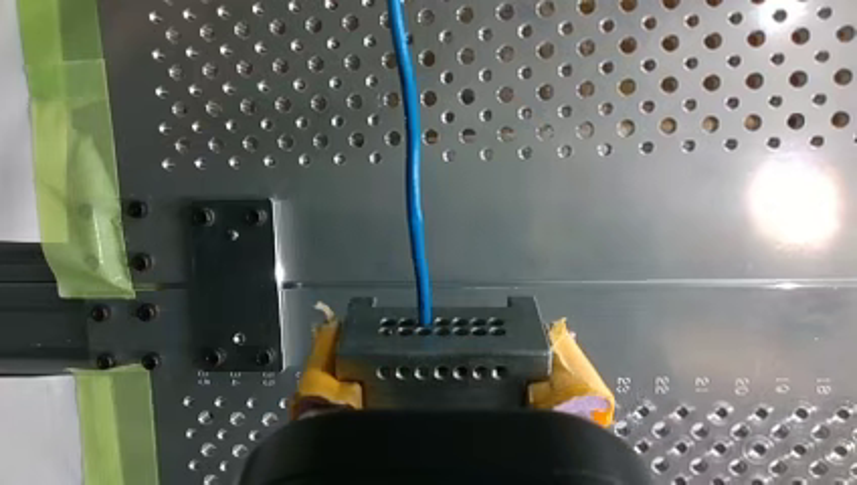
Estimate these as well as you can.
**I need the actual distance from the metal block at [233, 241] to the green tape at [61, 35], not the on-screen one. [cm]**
15.0 cm

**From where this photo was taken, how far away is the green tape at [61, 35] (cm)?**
34.2 cm

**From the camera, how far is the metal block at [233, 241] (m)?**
0.341 m

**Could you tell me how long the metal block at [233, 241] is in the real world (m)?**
0.095 m

